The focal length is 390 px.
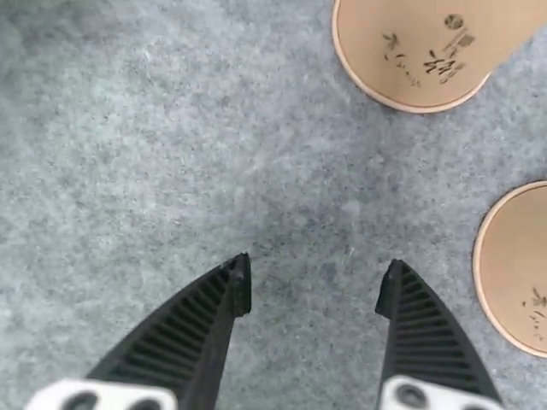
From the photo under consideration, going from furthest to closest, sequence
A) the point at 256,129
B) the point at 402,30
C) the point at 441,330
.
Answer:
the point at 256,129, the point at 402,30, the point at 441,330

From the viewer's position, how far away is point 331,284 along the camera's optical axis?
15.4 cm

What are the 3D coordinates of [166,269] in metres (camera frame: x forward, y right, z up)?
(0.150, -0.040, -0.026)

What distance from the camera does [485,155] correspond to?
16.8 centimetres

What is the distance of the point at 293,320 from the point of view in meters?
0.152

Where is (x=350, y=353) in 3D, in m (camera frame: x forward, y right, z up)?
(0.154, 0.032, -0.060)

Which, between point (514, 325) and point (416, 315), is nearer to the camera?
point (416, 315)

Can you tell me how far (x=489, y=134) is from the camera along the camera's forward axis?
0.170 metres

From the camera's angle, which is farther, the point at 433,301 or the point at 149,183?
the point at 149,183

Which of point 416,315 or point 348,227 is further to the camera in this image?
point 348,227

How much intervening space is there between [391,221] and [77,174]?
12.7 centimetres

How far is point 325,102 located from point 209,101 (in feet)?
0.157

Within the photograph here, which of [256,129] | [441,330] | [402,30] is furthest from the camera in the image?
[256,129]

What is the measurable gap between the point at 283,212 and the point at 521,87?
12.1 cm

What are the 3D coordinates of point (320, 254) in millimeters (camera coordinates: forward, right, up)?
(155, 20, -21)

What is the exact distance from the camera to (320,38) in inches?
6.53

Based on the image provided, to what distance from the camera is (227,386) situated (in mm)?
149

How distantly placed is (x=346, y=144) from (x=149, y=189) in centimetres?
8.2

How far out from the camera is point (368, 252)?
6.22 inches

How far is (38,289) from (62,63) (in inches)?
3.48

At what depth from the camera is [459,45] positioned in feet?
0.416

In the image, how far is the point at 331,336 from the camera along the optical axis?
153 mm

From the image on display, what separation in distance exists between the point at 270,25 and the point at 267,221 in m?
0.083
